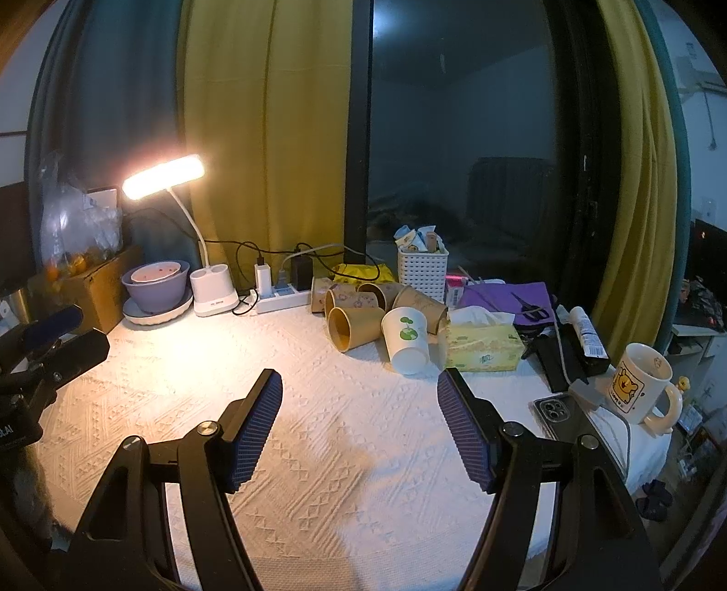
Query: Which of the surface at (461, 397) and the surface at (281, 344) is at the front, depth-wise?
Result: The surface at (461, 397)
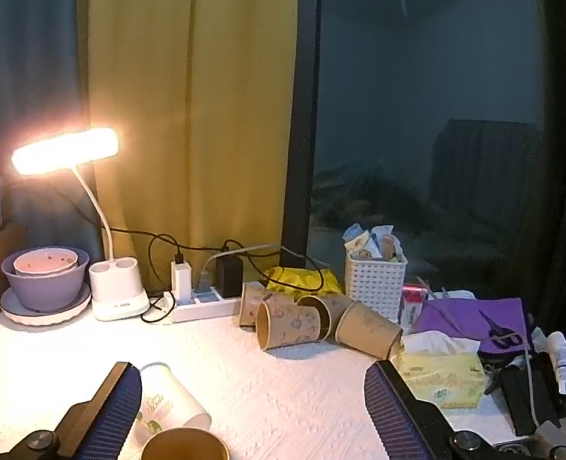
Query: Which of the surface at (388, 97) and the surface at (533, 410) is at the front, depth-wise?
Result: The surface at (533, 410)
